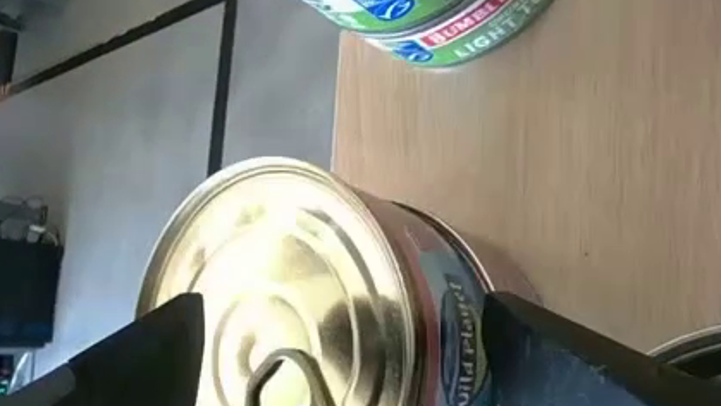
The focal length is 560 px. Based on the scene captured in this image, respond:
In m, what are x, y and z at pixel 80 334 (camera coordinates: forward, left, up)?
(2.188, 1.168, -0.549)

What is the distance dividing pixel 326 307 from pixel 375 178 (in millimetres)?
108

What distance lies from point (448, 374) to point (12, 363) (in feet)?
9.858

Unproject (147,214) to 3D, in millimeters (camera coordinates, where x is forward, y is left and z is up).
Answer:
(2037, 809, -42)

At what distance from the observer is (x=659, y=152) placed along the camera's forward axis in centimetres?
15.7

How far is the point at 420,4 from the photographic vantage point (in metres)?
0.159

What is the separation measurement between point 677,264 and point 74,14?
10.365ft

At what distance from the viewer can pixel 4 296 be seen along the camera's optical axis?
2.173m

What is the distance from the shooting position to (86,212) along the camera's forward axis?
231.5cm

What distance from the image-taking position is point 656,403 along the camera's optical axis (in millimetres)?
67

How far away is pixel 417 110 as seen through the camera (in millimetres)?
206

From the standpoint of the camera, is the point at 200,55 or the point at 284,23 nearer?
the point at 284,23

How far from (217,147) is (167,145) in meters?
0.301

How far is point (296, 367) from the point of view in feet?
0.353

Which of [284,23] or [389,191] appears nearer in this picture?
[389,191]

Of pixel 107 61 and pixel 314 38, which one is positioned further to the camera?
pixel 107 61

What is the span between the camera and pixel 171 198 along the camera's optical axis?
77.27 inches

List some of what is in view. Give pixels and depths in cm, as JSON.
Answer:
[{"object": "gold-lidded tin", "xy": [314, 374], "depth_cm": 10.4}, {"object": "shelf", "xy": [640, 131], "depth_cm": 16.1}]
